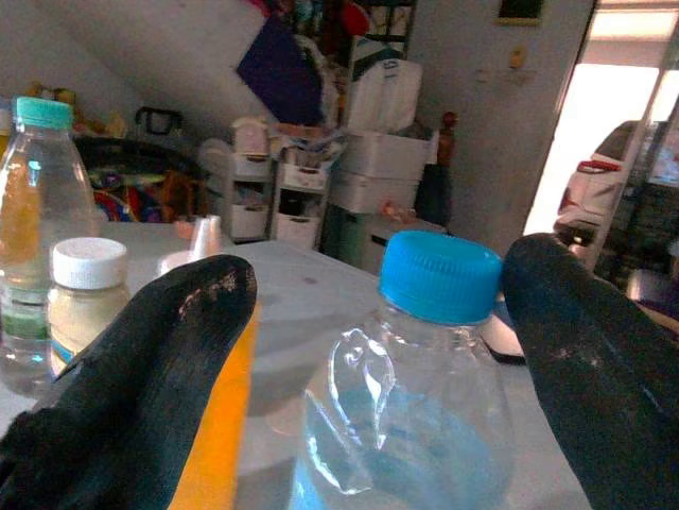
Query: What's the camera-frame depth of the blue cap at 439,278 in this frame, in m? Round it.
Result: Maybe 0.10 m.
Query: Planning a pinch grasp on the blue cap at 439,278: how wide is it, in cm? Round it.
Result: Maybe 3 cm.
